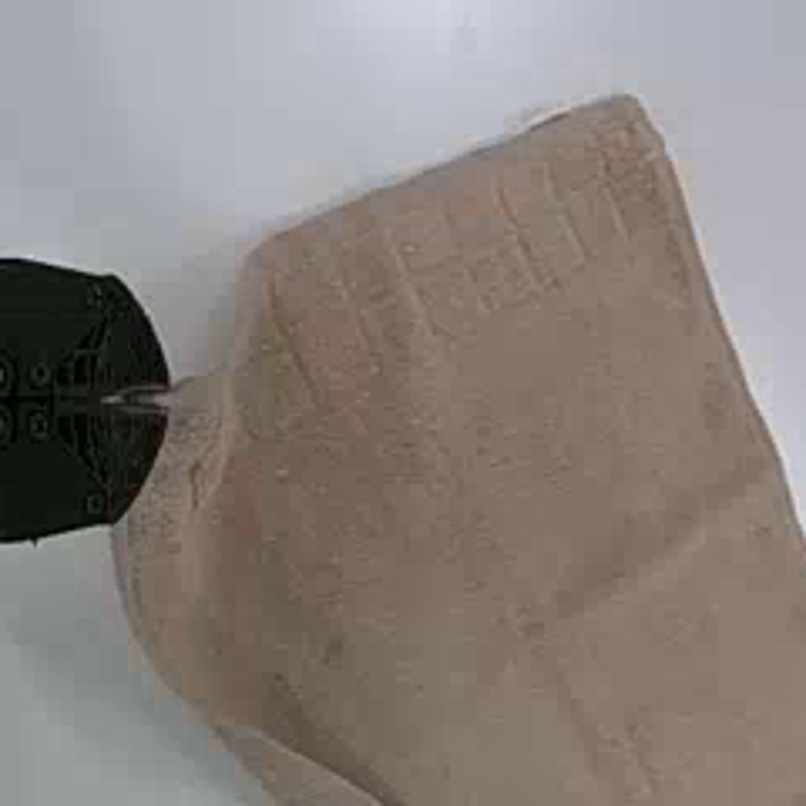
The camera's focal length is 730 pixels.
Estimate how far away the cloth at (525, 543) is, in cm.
37.9
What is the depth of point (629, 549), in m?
0.378
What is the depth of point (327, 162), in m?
0.308
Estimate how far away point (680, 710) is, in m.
0.394
